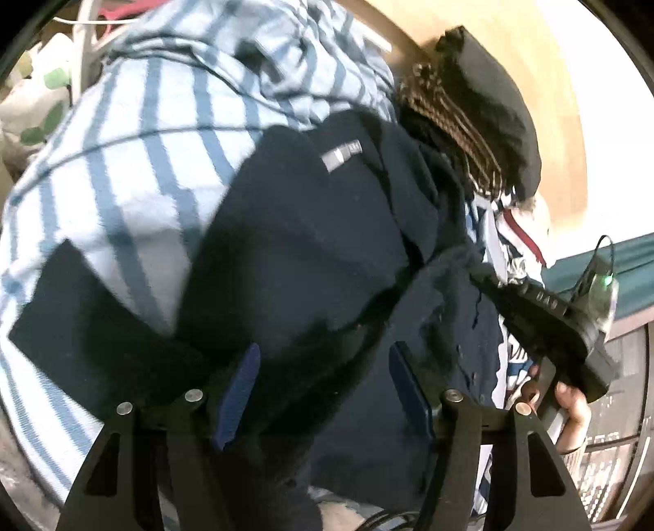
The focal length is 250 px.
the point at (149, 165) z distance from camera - 12 centimeters
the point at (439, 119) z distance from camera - 30 centimeters
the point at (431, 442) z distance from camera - 6 centimeters
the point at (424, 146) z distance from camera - 30 centimeters
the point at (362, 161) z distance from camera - 24 centimeters
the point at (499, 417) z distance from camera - 6 centimeters
